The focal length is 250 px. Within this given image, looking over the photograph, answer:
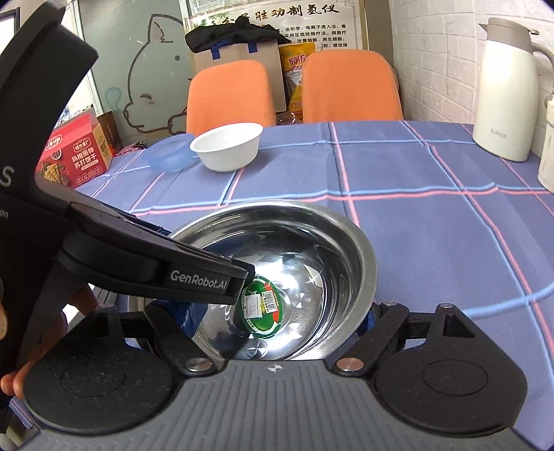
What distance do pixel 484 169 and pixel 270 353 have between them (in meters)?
0.394

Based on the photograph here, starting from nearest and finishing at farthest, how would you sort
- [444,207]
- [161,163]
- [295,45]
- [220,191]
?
[444,207], [220,191], [161,163], [295,45]

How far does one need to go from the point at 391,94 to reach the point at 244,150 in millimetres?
747

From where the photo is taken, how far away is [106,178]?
0.481 meters

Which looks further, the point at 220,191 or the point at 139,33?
the point at 139,33

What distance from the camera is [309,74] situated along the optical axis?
0.817 meters

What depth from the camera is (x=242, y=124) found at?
41.5 centimetres

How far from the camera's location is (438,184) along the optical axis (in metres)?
0.281

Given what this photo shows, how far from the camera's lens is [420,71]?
797mm

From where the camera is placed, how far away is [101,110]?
143.0 cm

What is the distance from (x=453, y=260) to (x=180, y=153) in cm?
40.6

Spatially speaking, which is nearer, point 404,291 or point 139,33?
point 404,291

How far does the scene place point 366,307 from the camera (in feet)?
0.329

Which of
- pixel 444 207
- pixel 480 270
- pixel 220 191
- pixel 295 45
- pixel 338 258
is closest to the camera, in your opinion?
pixel 338 258

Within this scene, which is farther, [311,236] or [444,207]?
[444,207]

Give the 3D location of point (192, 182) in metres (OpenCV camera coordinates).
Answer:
(-0.128, -0.066, 0.375)

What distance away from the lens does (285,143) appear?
1.427 feet

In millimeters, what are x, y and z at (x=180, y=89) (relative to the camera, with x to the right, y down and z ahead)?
(-588, -831, 1346)

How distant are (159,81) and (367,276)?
1.700 meters

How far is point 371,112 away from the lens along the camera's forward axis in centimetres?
83.5

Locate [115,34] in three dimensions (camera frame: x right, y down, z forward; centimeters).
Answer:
(-104.1, -123.0, 107.0)

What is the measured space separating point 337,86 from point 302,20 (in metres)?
0.579

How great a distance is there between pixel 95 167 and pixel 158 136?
4.014ft
